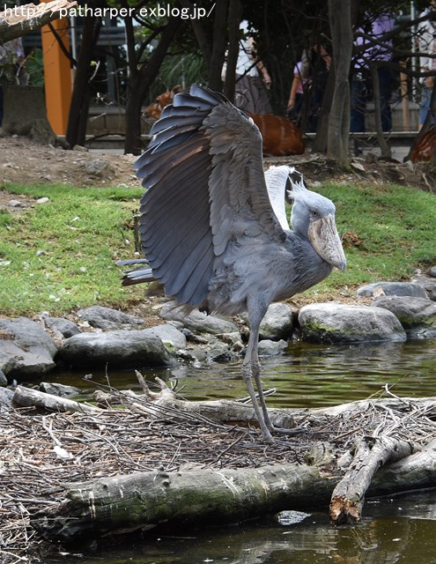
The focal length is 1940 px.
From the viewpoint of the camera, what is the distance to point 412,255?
2202cm

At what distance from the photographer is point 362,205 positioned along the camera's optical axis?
23652 millimetres

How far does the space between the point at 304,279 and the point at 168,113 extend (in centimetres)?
146

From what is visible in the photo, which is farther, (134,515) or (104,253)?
(104,253)

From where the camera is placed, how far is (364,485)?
838 cm

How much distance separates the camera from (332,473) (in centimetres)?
917

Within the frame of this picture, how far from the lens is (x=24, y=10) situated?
14.3 meters

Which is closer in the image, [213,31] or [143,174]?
[143,174]

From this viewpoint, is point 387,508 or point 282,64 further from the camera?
point 282,64

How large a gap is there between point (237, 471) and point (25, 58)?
20.8 m

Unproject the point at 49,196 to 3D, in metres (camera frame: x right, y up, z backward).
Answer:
(-1.88, 0.95, -21.71)

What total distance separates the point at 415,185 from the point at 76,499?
753 inches

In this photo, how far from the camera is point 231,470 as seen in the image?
883 cm

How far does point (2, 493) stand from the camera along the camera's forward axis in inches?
326

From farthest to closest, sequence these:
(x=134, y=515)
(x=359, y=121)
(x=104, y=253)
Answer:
(x=359, y=121)
(x=104, y=253)
(x=134, y=515)

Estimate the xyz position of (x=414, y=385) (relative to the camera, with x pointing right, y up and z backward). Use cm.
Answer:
(145, -76, -1435)

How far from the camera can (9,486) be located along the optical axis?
8436 mm

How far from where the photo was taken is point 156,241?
35.0 ft

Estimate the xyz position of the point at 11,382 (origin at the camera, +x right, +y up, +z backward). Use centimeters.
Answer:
(-158, -77, -1491)

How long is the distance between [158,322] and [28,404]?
22.9 ft

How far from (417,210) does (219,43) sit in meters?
3.50

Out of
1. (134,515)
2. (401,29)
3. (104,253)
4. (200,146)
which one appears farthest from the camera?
(401,29)

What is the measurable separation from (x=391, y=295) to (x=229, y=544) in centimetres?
1152
